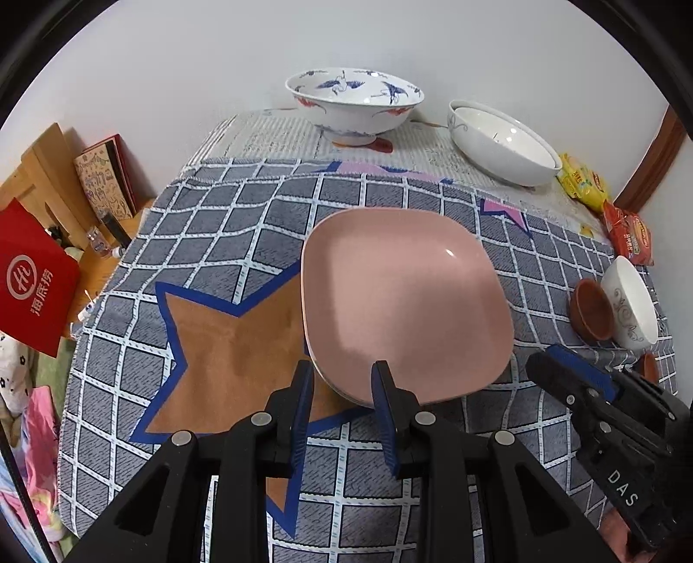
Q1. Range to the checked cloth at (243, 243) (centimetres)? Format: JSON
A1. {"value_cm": 20.3}

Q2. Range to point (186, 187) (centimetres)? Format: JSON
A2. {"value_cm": 25.2}

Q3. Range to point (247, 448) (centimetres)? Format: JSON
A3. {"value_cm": 6.3}

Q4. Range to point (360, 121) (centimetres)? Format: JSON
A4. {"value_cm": 25.0}

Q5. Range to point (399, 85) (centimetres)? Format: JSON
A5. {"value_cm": 29.1}

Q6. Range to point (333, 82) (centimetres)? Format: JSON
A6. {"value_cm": 30.8}

